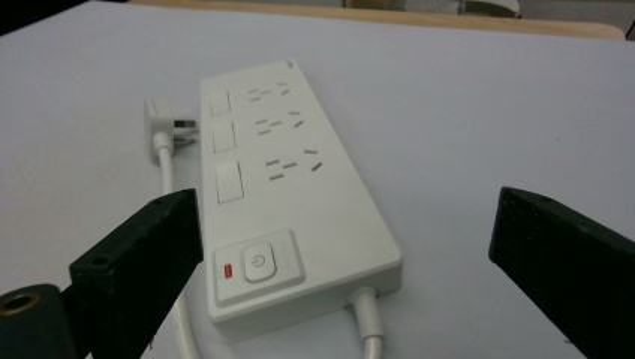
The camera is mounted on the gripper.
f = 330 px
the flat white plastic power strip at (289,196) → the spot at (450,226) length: 8.8 centimetres
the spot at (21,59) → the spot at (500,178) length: 58.0 centimetres
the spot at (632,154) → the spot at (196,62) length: 38.4 centimetres
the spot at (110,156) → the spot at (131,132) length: 3.1 centimetres
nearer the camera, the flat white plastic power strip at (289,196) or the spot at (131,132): the flat white plastic power strip at (289,196)
